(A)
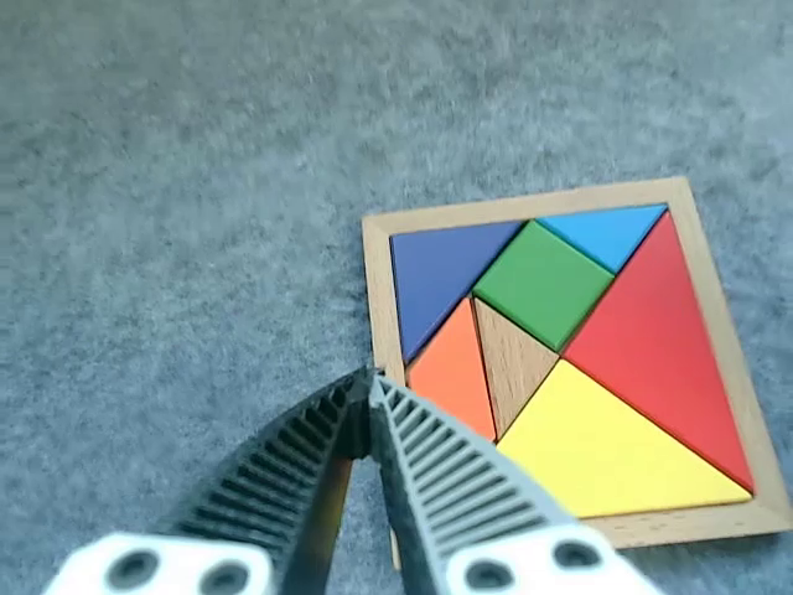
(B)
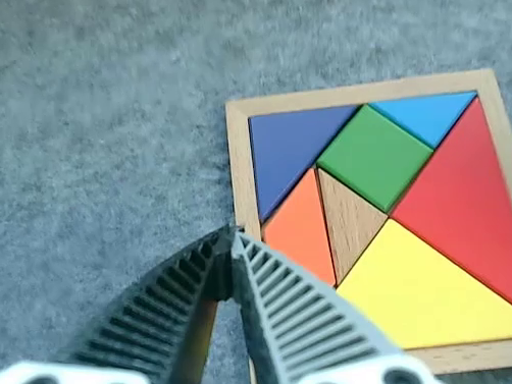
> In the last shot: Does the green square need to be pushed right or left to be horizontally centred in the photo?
left
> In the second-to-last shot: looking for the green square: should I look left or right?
right
